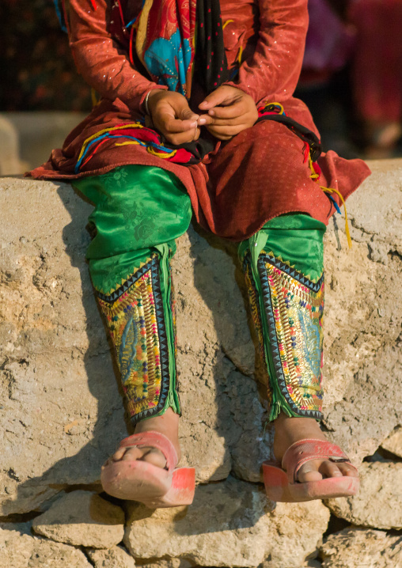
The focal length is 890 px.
Question: The embroidered leg cuff @ (288, 333) — depth?
Answer: 4.0 feet

Question: Give me the depth of the limestone rock @ (82, 520).
Answer: 4.3 feet

Question: camera to the pink sandal @ (307, 489) distance pls
Answer: 3.7 feet

Question: How far does the embroidered leg cuff @ (288, 333) sit from the yellow tassel @ (331, 191)?
Answer: 0.8 feet

